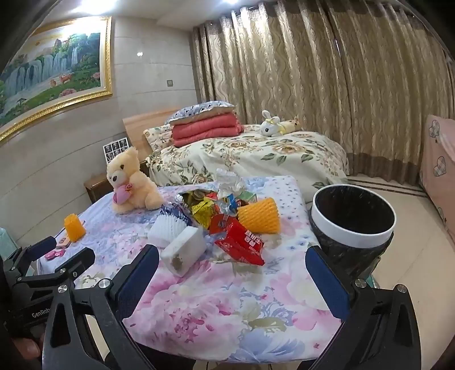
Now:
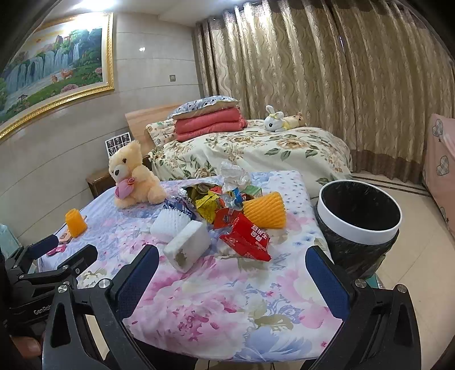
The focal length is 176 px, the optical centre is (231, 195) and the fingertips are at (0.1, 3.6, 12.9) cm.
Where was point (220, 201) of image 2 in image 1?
[215, 207]
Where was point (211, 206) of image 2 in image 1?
[207, 212]
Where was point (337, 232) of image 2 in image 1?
[331, 236]
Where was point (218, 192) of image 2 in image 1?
[213, 198]
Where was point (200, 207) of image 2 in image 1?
[196, 213]
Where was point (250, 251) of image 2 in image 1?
[244, 256]
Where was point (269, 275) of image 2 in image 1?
[263, 279]
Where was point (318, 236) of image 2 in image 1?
[312, 241]
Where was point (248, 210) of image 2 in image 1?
[243, 215]
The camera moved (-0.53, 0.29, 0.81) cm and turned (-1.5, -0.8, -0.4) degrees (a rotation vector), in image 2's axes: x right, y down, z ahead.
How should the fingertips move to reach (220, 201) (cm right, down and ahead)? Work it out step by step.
Match in image 1: (215, 207)
Lens distortion: small
Without the rotation = (215, 207) rotated by (1.5, 0.8, 0.4) degrees = (217, 202)
Disparity in x = 217 - 220 = -3 px, too small to triangulate
Estimated depth ~ 34.0 cm
Right of the camera = (x - centre x) * depth / focal length = (220 - 231) * 34.0 / 176 = -2.1 cm
Down from the camera = (y - centre y) * depth / focal length = (201 - 195) * 34.0 / 176 = 1.2 cm
From the fingertips = (right, down, depth) - fingertips = (-2.1, 1.2, 34.0) - (0.1, 3.6, 12.9) = (-2.2, -2.4, 21.1) cm
Between the fingers? no
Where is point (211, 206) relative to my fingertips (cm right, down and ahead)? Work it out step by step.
Match in image 1: (207, 212)
Lens distortion: small
Without the rotation = (207, 212) rotated by (1.5, 0.8, 0.4) degrees = (209, 207)
Disparity in x = 209 - 211 = -2 px, too small to triangulate
Estimated depth ~ 35.5 cm
Right of the camera = (x - centre x) * depth / focal length = (211 - 231) * 35.5 / 176 = -4.0 cm
Down from the camera = (y - centre y) * depth / focal length = (206 - 195) * 35.5 / 176 = 2.2 cm
From the fingertips = (right, down, depth) - fingertips = (-4.0, 2.2, 35.5) - (0.1, 3.6, 12.9) = (-4.1, -1.4, 22.6) cm
Between the fingers? no
